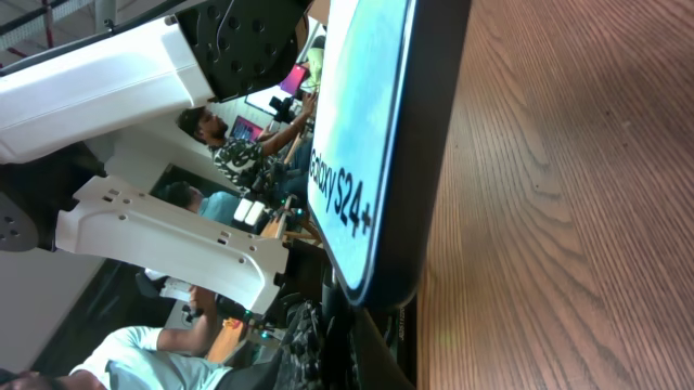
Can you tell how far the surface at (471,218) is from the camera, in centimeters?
38.8cm.
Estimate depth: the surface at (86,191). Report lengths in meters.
0.299m.
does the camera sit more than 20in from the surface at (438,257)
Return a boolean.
False
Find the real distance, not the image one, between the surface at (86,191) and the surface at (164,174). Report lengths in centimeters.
382.6cm.
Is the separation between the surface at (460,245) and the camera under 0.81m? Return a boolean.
True
